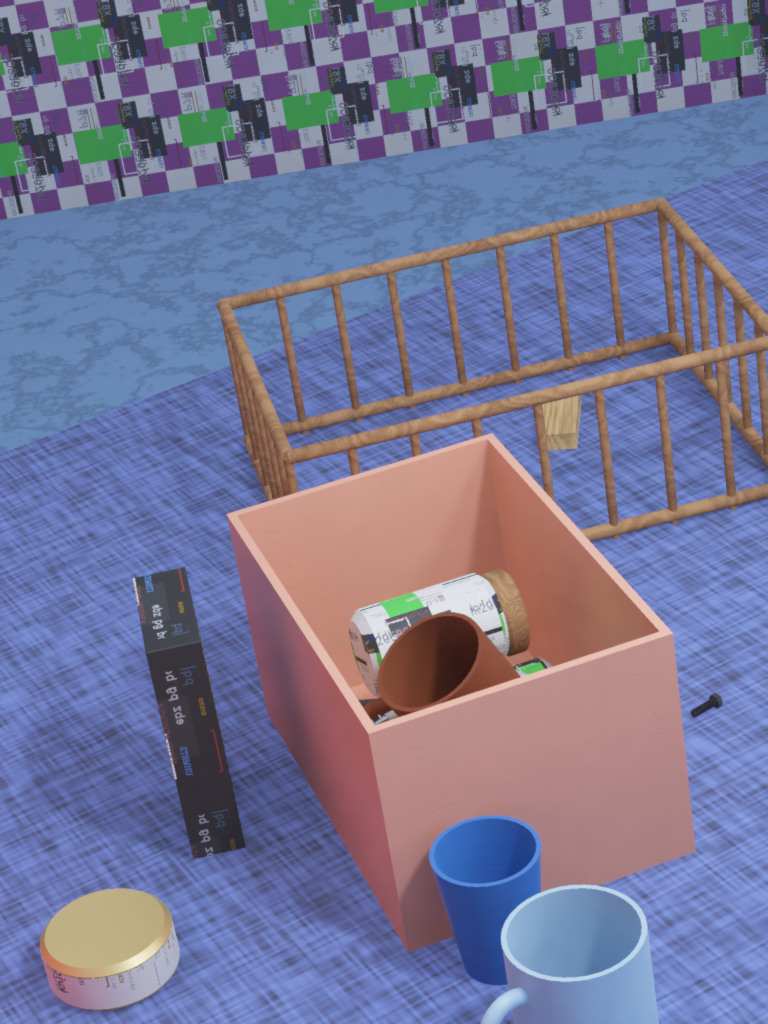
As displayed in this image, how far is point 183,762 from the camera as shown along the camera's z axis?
1665 mm

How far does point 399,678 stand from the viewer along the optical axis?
162.3 cm

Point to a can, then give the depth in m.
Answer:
(109,949), 1.580 m

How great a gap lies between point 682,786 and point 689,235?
2.109 ft

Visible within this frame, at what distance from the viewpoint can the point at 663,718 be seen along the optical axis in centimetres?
157.7

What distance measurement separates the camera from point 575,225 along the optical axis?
2.16 meters

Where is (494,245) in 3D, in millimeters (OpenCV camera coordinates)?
(94, -227, 2154)

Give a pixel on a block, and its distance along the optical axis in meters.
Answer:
(562, 423), 2.118 meters

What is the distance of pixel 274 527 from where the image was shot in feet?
5.80

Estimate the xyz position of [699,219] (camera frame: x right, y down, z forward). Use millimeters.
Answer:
(307, -285, 2463)

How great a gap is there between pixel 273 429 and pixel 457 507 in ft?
0.59

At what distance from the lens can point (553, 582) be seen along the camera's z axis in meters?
1.74

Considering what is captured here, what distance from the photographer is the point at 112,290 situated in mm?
4364

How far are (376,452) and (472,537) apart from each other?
1.122ft

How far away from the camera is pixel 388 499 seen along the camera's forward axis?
178.9 centimetres

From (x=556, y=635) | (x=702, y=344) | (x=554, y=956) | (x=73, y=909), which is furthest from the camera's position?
(x=702, y=344)

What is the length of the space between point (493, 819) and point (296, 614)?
190mm

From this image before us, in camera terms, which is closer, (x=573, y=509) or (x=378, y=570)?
(x=378, y=570)

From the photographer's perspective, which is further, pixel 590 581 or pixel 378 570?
pixel 378 570
